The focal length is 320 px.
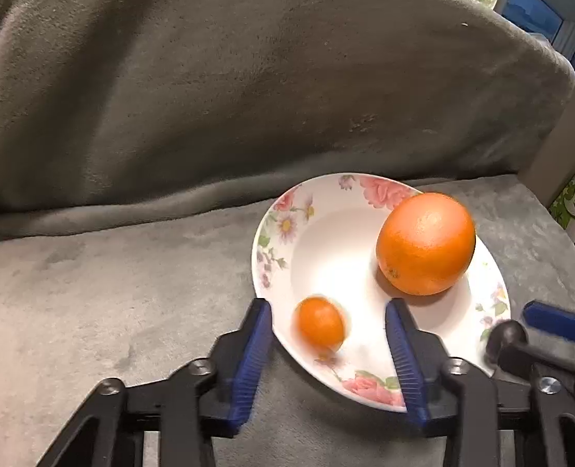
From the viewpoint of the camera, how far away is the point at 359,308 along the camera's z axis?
0.195 m

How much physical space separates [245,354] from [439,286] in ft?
0.461

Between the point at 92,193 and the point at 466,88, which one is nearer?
the point at 92,193

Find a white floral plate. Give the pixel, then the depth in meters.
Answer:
[325, 238], 0.218 meters

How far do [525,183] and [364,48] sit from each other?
455 mm

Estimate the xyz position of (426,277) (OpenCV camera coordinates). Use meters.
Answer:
(0.080, 0.026, 0.172)

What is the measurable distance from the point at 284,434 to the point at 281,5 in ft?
0.731

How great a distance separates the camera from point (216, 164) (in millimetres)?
220

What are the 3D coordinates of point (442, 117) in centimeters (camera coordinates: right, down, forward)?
(13.9, -10.6, 25.3)

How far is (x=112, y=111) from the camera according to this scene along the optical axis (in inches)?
6.37

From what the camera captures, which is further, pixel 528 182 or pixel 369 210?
pixel 528 182

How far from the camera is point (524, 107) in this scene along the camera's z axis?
268 millimetres

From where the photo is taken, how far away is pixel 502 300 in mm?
182

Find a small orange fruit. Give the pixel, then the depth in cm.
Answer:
(321,324), 13.9 cm

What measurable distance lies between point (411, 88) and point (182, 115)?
0.172m

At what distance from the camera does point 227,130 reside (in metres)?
0.196

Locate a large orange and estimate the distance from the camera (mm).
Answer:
(426, 243), 169 mm

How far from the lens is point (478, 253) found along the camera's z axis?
211mm

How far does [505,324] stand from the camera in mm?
139

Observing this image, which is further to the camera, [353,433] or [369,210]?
[369,210]
